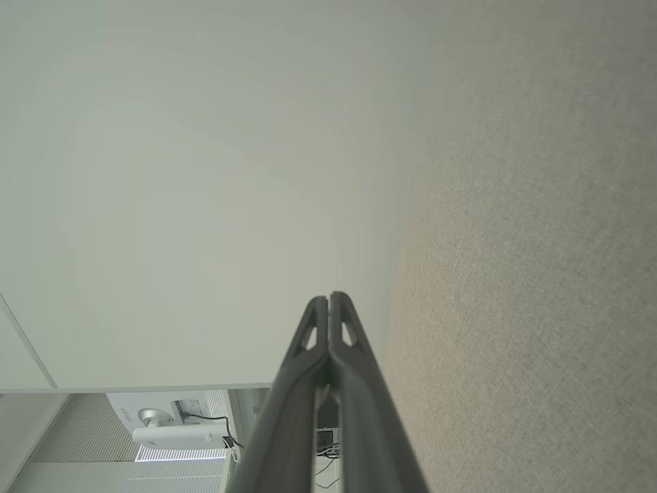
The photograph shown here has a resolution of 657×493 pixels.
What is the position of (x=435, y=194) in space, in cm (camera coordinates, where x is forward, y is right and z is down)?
(32.9, 10.2, -4.9)

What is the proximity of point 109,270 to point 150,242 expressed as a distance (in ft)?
0.372

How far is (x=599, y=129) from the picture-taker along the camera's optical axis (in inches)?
5.75

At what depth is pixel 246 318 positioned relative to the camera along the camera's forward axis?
2.197ft

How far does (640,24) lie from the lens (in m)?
0.129

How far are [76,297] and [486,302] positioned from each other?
2.381 feet

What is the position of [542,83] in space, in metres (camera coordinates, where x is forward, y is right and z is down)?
(0.181, 0.112, -0.085)

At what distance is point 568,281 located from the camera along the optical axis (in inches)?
6.17

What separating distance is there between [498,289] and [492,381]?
0.061m

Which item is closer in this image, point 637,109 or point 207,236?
point 637,109

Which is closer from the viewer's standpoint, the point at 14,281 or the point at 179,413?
the point at 14,281

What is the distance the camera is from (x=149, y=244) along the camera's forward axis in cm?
57.8

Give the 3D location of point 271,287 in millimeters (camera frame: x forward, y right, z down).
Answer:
(630, -108, 79)

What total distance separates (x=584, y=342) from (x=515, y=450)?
89 millimetres

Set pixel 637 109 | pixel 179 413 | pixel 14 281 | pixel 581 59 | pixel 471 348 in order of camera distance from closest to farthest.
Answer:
pixel 637 109, pixel 581 59, pixel 471 348, pixel 14 281, pixel 179 413

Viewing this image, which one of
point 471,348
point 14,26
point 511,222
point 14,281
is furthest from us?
point 14,281

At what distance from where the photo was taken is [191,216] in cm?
55.4

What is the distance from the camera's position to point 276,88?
18.86 inches

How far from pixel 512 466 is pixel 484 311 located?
0.095m

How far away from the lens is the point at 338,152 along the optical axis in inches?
20.76

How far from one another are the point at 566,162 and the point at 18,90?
65.0cm

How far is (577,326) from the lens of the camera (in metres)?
0.150

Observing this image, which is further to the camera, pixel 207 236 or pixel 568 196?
pixel 207 236
